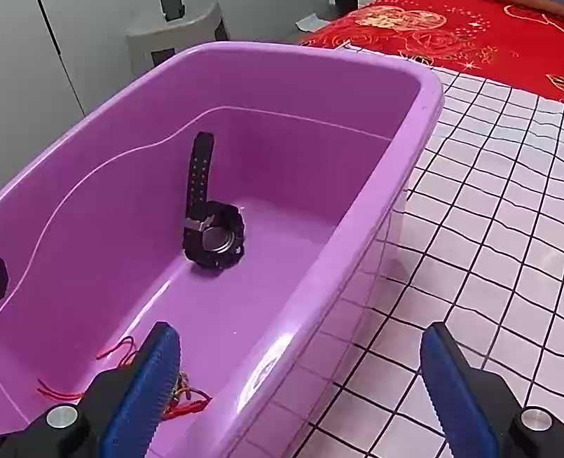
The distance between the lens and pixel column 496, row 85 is 62 centimetres.
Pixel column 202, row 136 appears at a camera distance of 38 centimetres.
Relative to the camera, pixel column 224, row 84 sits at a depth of 40 centimetres.
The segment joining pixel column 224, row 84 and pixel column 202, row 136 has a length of 6 centimetres.
